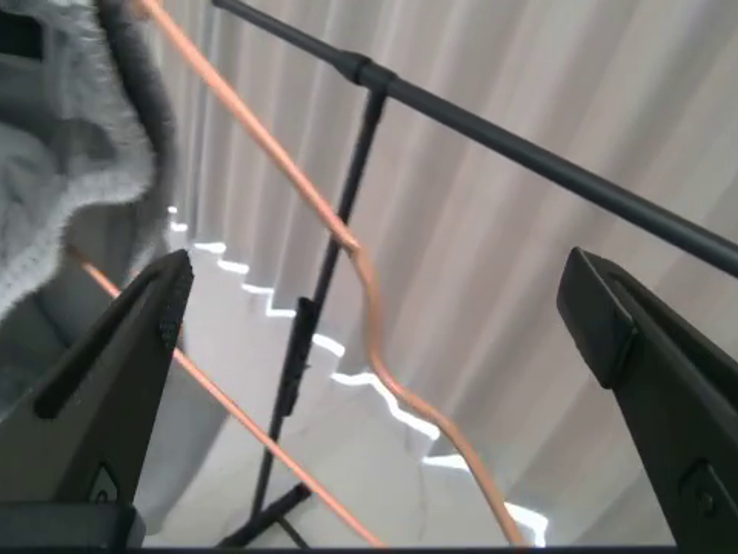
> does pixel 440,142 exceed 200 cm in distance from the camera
no
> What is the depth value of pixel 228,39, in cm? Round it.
167 cm
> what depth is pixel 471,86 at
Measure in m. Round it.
1.23 m
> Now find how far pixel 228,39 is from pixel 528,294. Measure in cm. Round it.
129 cm
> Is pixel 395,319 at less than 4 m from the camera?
yes
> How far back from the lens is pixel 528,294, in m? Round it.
1.29 m
